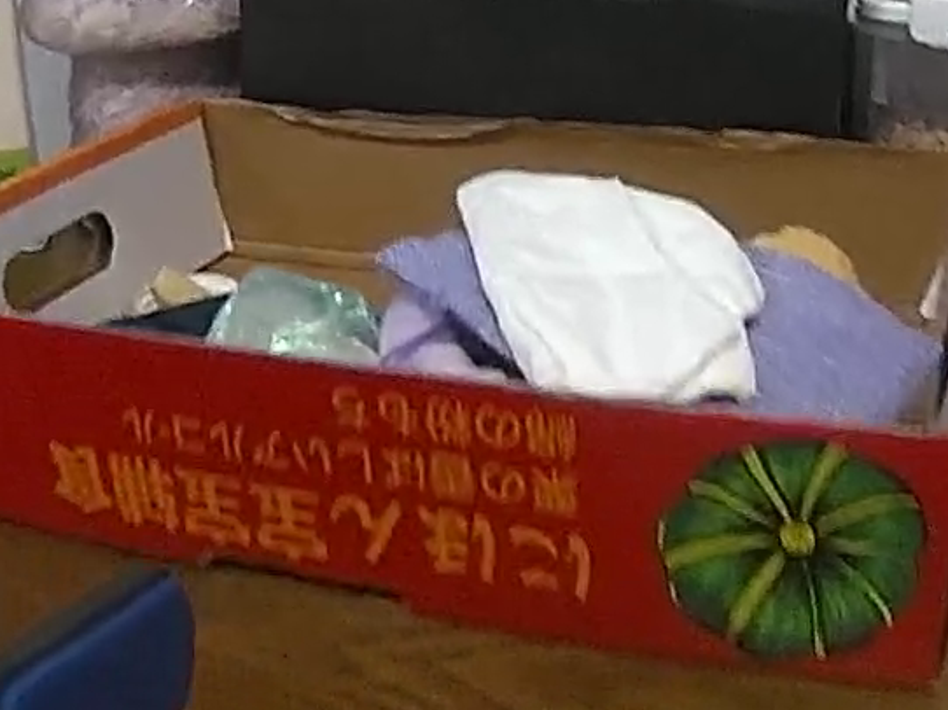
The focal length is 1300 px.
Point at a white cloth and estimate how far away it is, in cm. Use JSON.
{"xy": [611, 287], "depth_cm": 35.0}
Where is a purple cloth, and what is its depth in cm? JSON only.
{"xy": [835, 352], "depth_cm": 35.5}
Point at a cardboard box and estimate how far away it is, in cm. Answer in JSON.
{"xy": [474, 501], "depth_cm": 29.8}
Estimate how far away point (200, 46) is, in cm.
55.2
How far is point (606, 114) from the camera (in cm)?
50.6
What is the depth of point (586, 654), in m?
0.305
